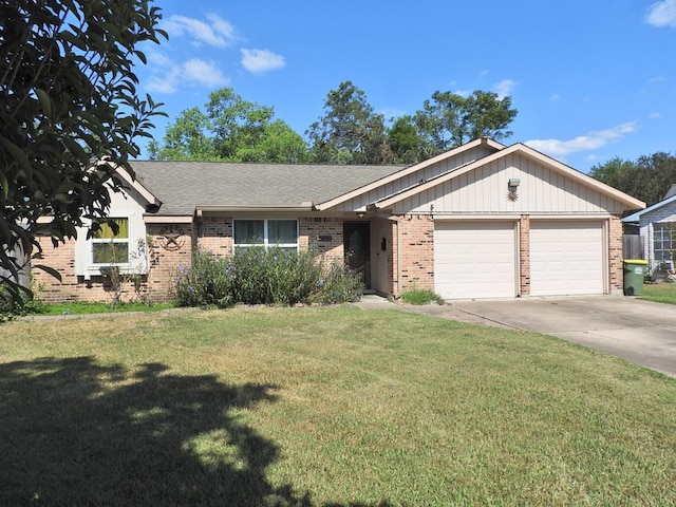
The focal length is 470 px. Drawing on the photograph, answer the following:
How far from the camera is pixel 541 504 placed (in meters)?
3.00

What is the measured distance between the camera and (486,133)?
44438 mm

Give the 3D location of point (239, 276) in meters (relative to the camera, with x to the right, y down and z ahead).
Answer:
(-2.47, 0.57, 11.85)

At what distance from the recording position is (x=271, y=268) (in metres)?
11.9

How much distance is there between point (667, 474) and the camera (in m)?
3.35

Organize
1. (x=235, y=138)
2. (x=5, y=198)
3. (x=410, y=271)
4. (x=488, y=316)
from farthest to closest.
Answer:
(x=235, y=138) > (x=410, y=271) > (x=488, y=316) > (x=5, y=198)

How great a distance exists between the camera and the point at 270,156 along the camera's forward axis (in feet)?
141

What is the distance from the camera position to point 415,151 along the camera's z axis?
44.5 metres

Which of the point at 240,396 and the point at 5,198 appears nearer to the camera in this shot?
the point at 5,198

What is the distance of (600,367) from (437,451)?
3.49m

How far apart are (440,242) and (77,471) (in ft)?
36.2

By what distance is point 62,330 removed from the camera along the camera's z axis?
29.1 feet

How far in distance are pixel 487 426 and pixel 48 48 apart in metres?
4.11

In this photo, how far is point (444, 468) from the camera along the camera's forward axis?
346 cm

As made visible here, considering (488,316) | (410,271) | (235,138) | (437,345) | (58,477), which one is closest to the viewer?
(58,477)

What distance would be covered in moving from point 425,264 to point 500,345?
5.77 meters

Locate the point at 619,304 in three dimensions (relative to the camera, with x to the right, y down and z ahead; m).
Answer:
(7.10, 1.29, 11.95)

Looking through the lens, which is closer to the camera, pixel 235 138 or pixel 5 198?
pixel 5 198

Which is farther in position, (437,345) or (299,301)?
(299,301)

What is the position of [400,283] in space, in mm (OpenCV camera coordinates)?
(1698, 813, 12805)

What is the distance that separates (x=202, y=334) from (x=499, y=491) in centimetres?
626

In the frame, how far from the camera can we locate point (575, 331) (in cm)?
864

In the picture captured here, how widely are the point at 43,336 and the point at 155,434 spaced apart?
5.56 metres
